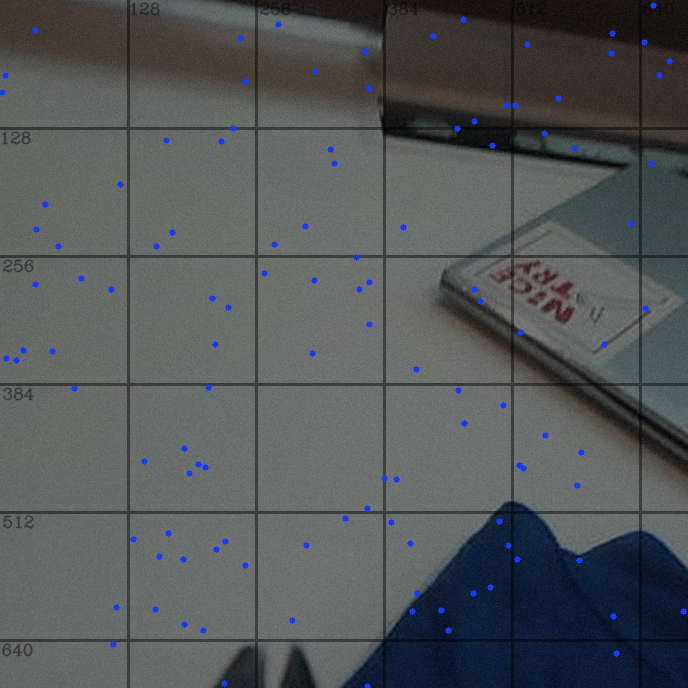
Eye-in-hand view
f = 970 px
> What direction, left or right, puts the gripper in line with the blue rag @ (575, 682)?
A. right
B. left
A
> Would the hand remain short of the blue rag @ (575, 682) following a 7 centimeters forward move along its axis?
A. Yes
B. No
A
